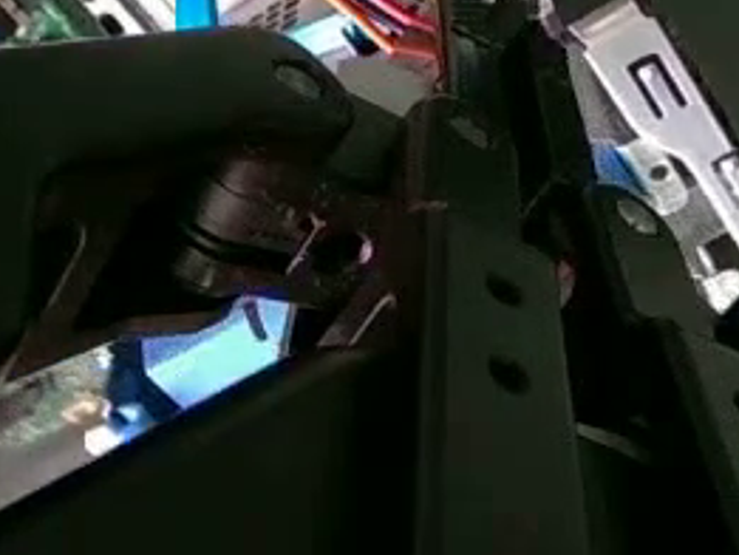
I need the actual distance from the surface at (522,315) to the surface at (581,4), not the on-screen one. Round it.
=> 9 cm
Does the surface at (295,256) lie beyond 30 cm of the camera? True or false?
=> false
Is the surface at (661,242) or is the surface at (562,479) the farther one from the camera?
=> the surface at (661,242)
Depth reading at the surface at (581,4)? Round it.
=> 17 cm
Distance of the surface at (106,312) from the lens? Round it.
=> 11 cm
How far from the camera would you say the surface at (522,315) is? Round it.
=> 9 cm
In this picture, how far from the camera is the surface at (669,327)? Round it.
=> 10 cm
